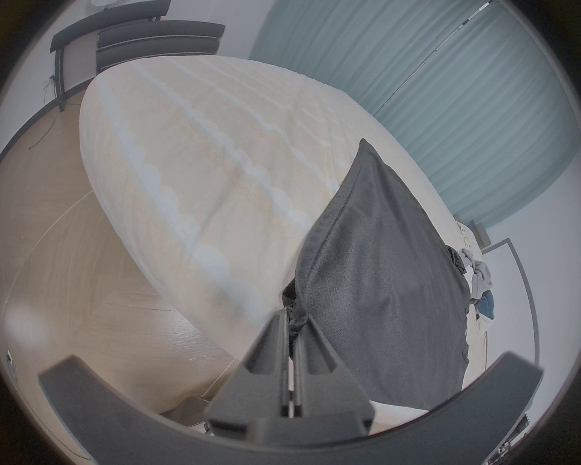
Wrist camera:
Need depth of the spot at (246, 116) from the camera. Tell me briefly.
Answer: It's about 0.169 m away.
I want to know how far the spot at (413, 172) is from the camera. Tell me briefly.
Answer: Maybe 0.599 m.
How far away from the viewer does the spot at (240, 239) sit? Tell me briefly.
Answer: Around 0.104 m.
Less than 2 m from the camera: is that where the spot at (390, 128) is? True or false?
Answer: True
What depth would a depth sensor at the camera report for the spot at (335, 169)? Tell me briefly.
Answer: Roughly 0.203 m from the viewpoint.
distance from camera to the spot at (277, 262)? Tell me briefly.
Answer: 0.109 m or so.
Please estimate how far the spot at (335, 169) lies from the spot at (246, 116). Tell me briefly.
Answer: 0.137 m or so.
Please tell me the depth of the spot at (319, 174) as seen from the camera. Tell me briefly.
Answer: The camera is 0.179 m from the spot at (319, 174).
